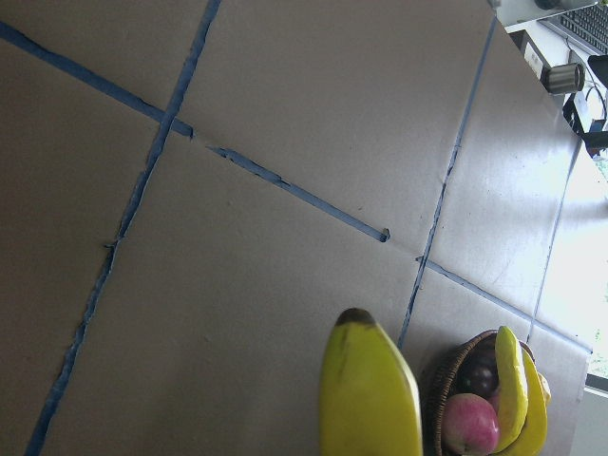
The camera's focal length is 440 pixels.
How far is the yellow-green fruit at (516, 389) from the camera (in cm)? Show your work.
True size: about 3.5 cm
Endpoints: (501, 389), (526, 389)
Size in the image = 526 - 501 = 25 px
Depth = focal length * true size / size in the image = 440 * 3.5 / 25 = 61.6 cm
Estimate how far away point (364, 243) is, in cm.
52.5
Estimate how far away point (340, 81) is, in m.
0.480
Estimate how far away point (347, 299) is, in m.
0.515
